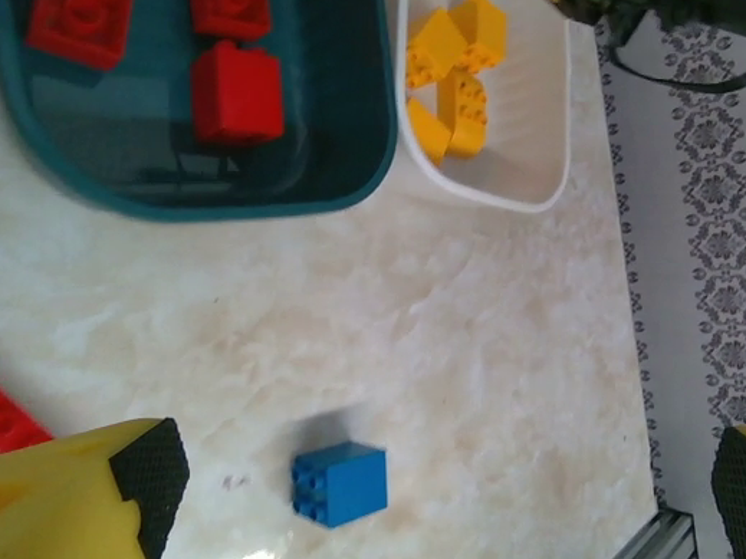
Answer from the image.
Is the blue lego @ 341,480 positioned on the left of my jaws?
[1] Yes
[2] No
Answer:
[1]
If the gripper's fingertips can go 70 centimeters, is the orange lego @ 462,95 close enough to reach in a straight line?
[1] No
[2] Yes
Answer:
[2]
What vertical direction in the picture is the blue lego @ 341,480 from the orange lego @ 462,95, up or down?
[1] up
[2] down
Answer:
[2]
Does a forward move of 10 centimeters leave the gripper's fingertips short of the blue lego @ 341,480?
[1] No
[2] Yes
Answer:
[2]
